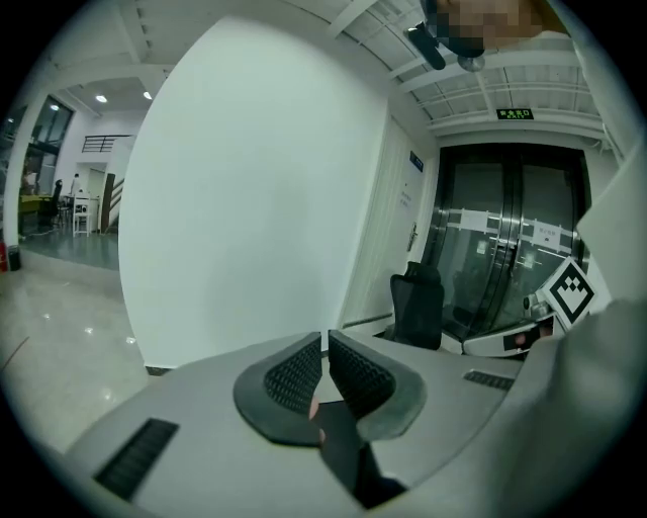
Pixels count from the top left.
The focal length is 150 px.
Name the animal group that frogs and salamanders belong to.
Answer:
Frogs and salamanders are amphibians.
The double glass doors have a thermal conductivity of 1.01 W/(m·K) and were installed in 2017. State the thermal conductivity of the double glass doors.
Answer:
The thermal conductivity of the double glass doors is 1.01 W/(m·K).
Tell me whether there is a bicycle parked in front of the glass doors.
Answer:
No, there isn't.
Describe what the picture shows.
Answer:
A fisheye view past a gripper's two dark textured fingers shows a bright indoor space with a large white wall, dark-framed glass doors, a black chair and an open area with furniture on the left.
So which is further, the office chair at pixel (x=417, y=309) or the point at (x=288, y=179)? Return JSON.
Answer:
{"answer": "office chair at pixel (x=417, y=309)"}
